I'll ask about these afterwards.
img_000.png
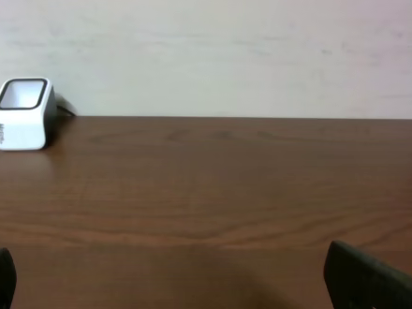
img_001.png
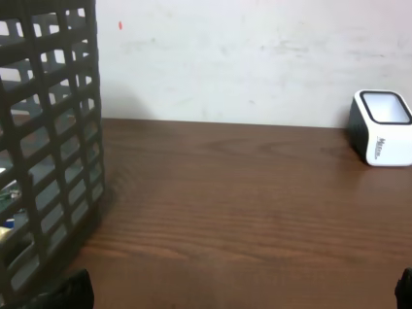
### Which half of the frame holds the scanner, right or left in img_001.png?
right

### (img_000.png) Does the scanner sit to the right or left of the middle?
left

